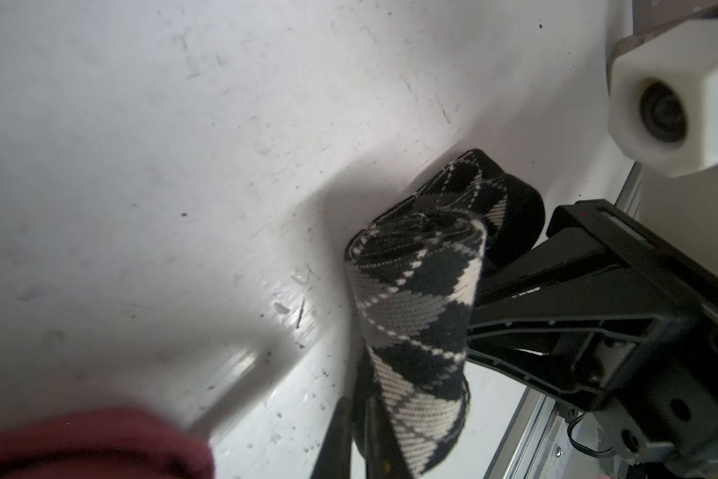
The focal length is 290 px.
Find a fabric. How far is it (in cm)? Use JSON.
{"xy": [417, 256], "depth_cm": 8.9}
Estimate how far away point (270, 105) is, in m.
0.093
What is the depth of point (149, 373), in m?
0.083
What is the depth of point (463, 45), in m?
0.149
